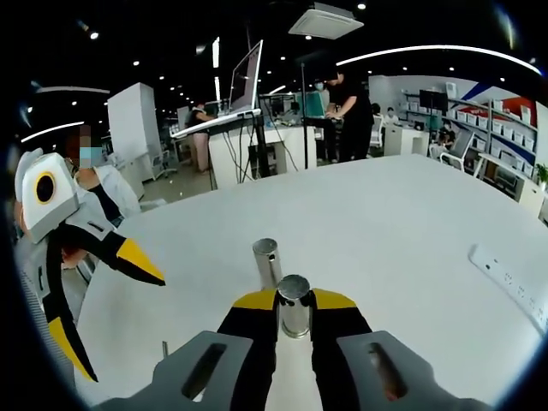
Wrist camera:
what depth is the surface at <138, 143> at The surface at <138, 143> sits about 258.4 centimeters away.
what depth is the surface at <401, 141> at The surface at <401, 141> sits about 250.3 centimeters away.
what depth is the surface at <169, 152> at The surface at <169, 152> sits about 381.7 centimeters away.
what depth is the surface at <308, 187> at The surface at <308, 187> sits about 39.4 centimeters away.
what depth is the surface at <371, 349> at The surface at <371, 349> sits about 4.3 centimeters away.
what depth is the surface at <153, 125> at The surface at <153, 125> sits about 310.9 centimeters away.
